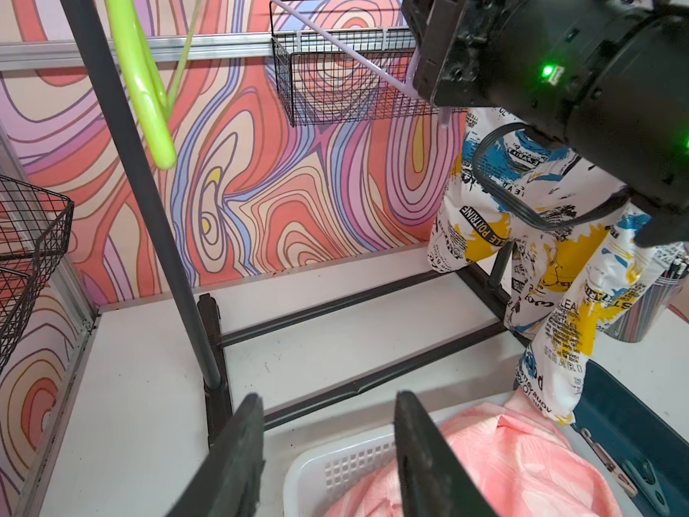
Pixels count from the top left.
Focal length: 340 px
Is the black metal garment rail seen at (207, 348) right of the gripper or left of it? Left.
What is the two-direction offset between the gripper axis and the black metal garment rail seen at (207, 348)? Move the gripper 6.2in left and 10.2in down.
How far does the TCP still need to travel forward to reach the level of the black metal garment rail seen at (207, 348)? 10.7in along the approach axis.
